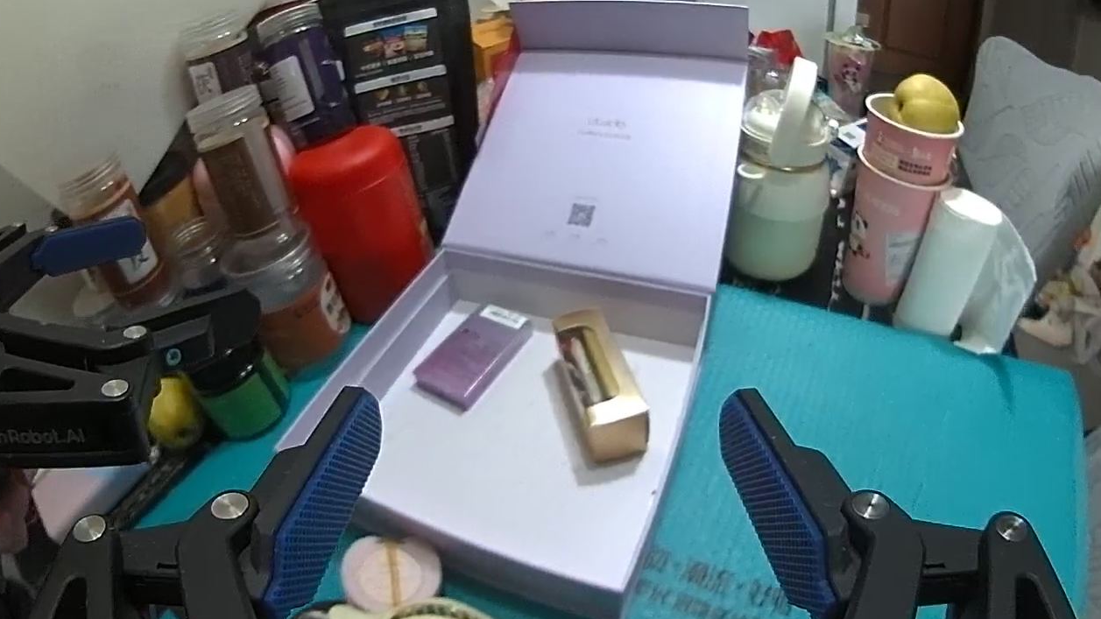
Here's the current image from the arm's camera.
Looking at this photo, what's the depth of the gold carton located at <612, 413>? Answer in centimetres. 30.9
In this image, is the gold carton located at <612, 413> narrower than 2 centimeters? no
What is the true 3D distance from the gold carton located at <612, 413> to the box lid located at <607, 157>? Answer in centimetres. 21.4
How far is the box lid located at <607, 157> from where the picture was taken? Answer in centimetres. 43.6
